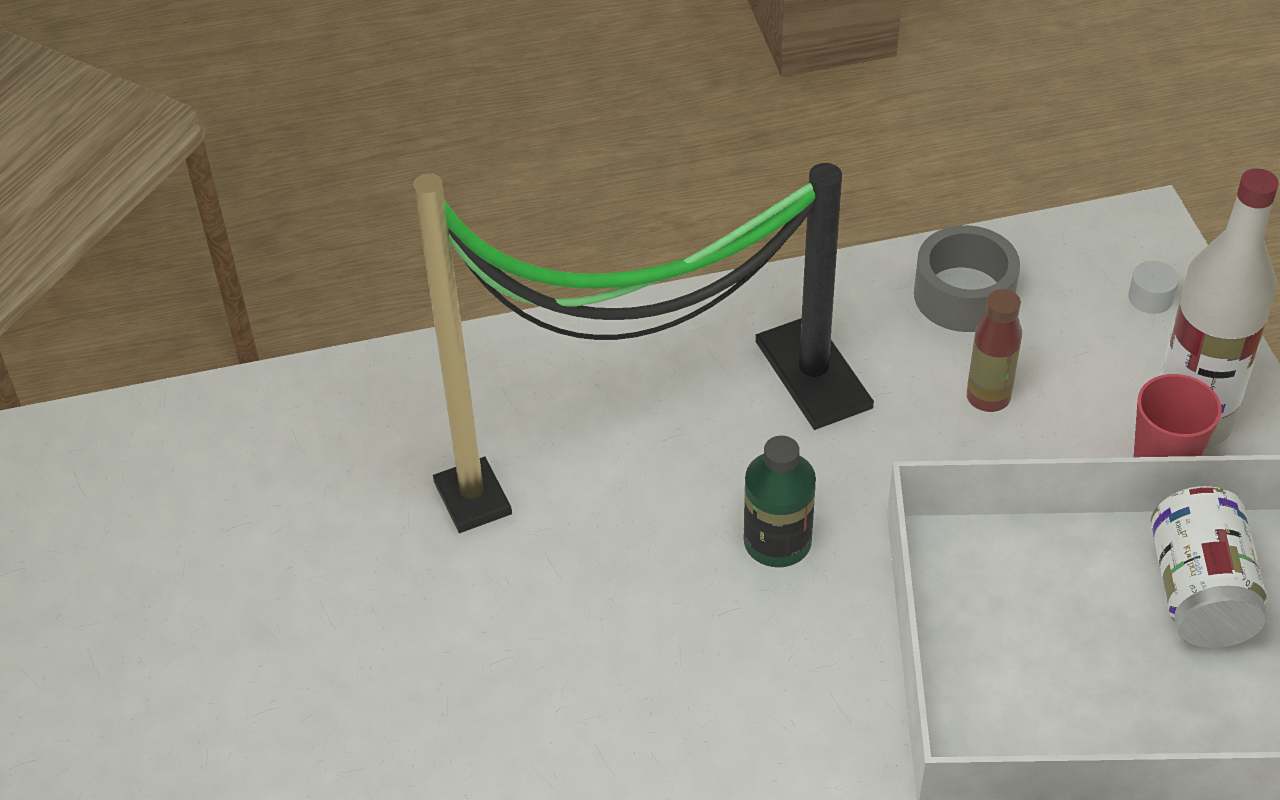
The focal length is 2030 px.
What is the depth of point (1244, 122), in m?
3.109
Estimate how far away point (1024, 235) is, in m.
2.050
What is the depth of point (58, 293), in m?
2.935
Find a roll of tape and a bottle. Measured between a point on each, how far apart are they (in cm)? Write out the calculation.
Roll of tape: pixel (962, 254), depth ≈ 200.9 cm
Bottle: pixel (995, 352), depth ≈ 183.8 cm
Offset across the image ≈ 10.1 cm
Depth offset = 200.9 − 183.8 = 17.1 cm
Distance = √(offset across the image² + depth offset²) = √(10.1² + 17.1²) = 19.9 cm
